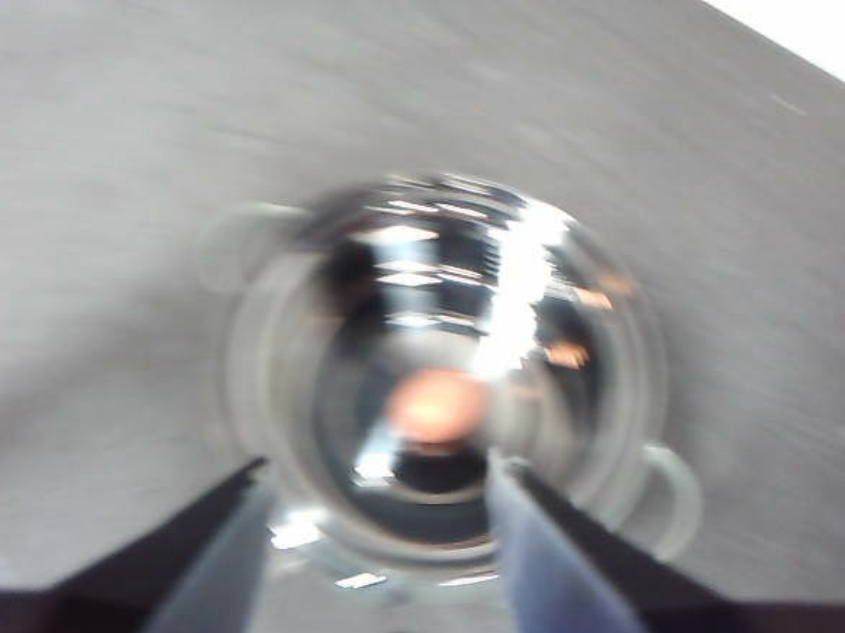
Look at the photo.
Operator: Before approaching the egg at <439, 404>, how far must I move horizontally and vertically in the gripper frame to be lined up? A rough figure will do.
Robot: Move the gripper 3cm to the right and 11cm down.
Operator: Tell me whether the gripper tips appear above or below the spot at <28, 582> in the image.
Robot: In the image, the gripper tips are above the spot at <28, 582>.
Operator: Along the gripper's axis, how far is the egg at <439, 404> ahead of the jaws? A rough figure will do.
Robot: That'd be 26cm.
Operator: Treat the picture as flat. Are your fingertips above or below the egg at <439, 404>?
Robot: The fingertips appear below the egg at <439, 404> in the picture.
